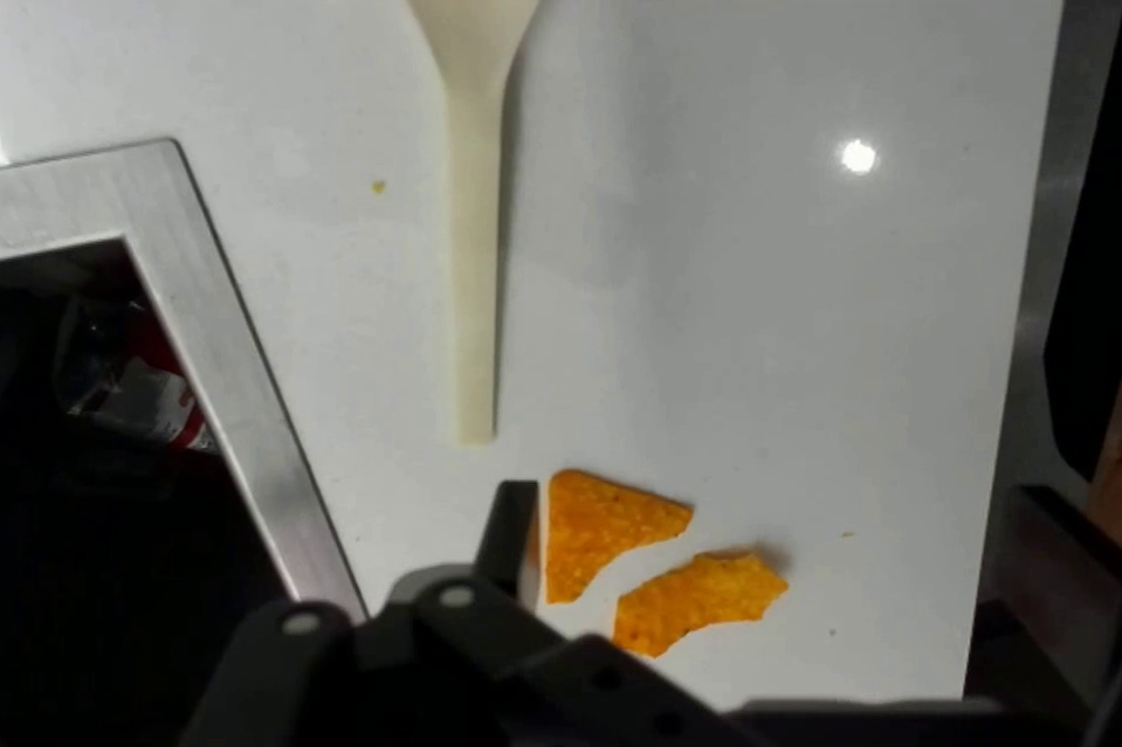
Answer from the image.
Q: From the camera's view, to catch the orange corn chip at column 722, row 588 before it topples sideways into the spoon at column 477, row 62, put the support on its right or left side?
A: left
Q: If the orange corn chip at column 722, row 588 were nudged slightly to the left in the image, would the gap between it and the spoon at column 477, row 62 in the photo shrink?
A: yes
